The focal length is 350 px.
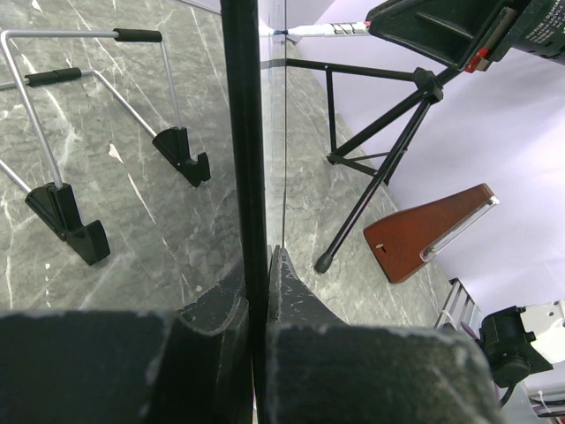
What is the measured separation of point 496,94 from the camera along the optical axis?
26.93 inches

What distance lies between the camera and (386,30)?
0.272 m

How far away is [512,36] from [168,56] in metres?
0.419

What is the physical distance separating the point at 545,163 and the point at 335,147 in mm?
413

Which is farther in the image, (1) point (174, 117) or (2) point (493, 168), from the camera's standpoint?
(2) point (493, 168)

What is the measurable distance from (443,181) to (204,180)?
59.1cm

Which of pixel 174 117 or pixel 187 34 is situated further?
pixel 187 34

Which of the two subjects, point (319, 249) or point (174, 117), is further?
point (319, 249)

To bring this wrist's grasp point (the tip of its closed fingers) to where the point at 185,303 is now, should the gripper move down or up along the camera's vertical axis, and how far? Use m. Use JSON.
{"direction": "down", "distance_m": 0.065}

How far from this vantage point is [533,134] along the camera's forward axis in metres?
0.668

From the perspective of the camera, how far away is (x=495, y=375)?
48.0cm

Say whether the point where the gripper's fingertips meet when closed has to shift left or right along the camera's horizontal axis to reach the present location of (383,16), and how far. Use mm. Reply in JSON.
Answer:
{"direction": "right", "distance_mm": 85}

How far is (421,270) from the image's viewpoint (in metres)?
0.703

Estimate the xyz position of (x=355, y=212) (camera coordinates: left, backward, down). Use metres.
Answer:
(-0.103, -0.483, -0.003)

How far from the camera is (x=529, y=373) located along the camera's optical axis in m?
0.458

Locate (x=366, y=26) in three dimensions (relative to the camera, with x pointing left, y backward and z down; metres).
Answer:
(-0.068, -0.271, -0.149)

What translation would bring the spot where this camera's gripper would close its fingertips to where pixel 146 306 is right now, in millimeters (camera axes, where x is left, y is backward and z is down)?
(110, -145, 61)

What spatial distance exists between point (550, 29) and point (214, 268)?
13.94 inches

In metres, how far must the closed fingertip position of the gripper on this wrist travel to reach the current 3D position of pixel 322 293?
0.327

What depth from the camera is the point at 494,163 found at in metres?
0.715

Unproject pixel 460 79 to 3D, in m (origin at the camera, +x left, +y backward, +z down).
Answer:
(-0.373, -0.713, -0.280)

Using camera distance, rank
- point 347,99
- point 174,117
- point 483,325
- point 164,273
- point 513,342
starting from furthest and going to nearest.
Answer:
point 347,99 → point 483,325 → point 513,342 → point 174,117 → point 164,273

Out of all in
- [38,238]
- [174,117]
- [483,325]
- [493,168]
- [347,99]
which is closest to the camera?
[38,238]

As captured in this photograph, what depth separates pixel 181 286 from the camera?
0.326 m

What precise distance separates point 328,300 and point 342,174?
0.295 metres

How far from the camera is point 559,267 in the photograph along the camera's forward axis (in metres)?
0.700

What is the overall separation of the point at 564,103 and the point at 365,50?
0.412 m
